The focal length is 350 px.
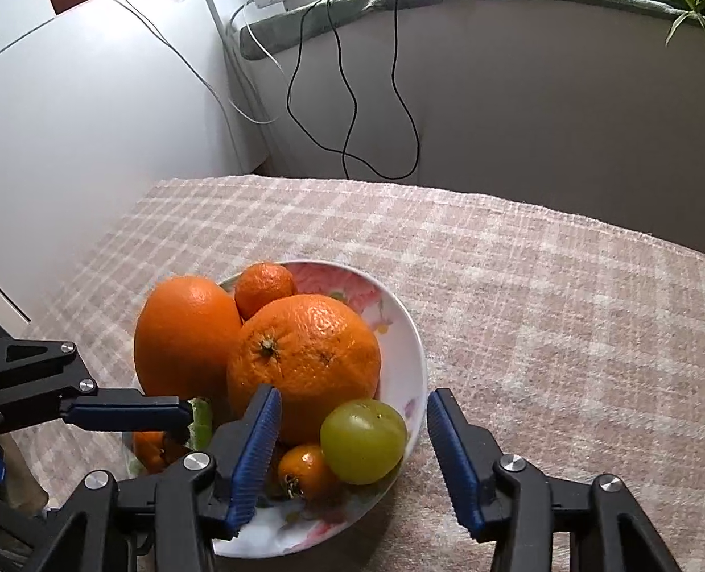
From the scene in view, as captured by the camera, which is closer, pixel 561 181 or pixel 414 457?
pixel 414 457

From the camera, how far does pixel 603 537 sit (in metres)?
0.04

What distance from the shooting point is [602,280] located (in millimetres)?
196

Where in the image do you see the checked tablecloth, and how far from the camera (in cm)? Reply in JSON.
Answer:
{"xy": [576, 316], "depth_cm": 18.5}

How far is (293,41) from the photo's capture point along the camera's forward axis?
513mm

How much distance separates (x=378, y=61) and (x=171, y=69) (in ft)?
1.27

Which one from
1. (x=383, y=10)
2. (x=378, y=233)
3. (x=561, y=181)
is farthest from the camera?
(x=561, y=181)

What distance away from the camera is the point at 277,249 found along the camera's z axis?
30.2 cm

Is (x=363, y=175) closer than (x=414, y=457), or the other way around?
(x=414, y=457)

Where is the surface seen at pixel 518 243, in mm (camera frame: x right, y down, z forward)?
(122, -33, 238)

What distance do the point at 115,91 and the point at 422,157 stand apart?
1.869 feet

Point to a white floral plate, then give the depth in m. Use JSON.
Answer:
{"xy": [394, 310], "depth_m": 0.183}

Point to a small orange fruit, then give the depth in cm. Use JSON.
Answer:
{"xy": [305, 472], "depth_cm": 12.1}

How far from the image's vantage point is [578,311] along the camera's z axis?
0.19m

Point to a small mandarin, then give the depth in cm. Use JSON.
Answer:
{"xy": [266, 284], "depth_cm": 19.1}

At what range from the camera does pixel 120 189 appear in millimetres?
502

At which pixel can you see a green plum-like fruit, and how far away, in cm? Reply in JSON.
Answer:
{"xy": [362, 441], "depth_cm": 11.5}

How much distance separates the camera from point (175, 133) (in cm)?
56.8

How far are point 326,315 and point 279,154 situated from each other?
71.0cm

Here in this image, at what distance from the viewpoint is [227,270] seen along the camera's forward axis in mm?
300

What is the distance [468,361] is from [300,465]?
11.0 centimetres

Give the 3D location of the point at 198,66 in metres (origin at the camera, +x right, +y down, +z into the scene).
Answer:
(-0.307, -0.449, 0.557)
